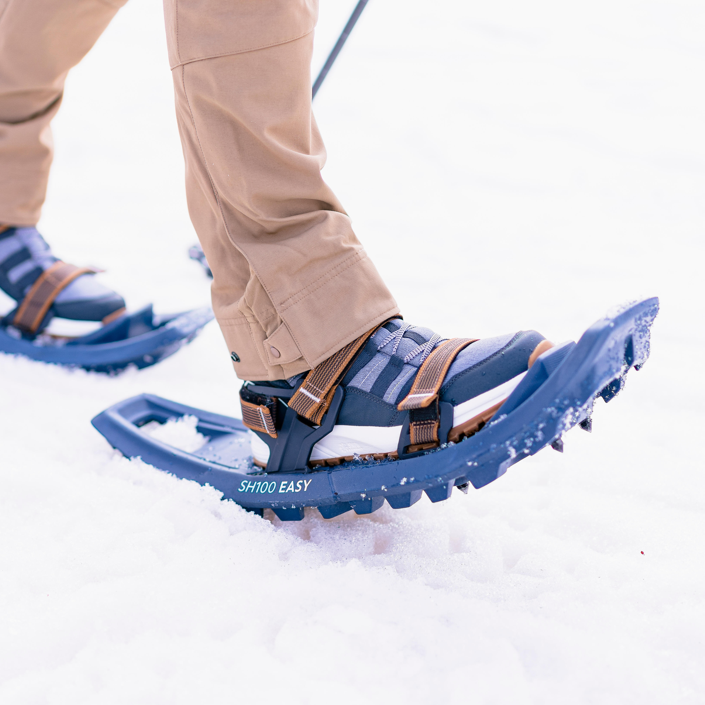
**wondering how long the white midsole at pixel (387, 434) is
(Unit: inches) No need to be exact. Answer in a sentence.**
Physically, the white midsole at pixel (387, 434) is about 9 in in length.

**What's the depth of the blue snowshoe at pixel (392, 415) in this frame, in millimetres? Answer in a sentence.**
The distance from the camera to the blue snowshoe at pixel (392, 415) is 778 mm.

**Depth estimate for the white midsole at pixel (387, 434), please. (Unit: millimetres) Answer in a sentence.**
The range from the camera to the white midsole at pixel (387, 434) is 782 mm.

